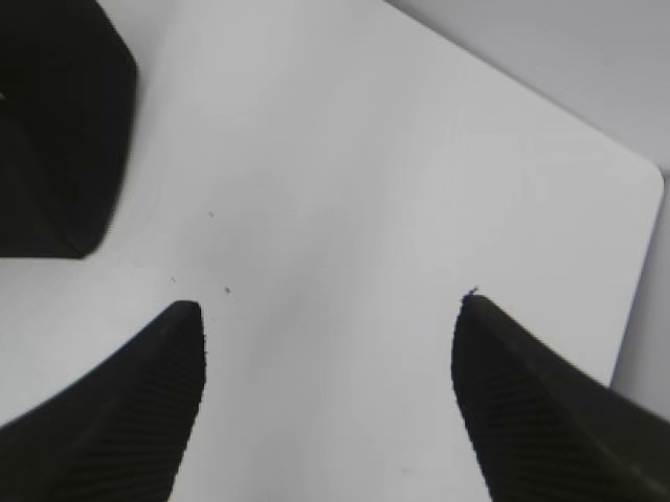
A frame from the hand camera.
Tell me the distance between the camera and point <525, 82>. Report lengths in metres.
Somewhere near 0.496 m.
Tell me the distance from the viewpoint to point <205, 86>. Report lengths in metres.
It's about 0.417 m away.
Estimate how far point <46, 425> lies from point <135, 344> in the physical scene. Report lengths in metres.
Roughly 0.024 m in a straight line.
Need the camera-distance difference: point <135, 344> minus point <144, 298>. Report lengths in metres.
Approximately -0.296 m.
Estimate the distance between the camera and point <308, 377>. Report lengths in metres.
Roughly 0.414 m from the viewpoint.
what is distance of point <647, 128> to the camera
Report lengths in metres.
About 0.480 m from the camera.
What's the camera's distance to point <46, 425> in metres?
I'd say 0.072 m.
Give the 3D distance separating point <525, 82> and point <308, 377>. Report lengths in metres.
Somewhere around 0.341 m.
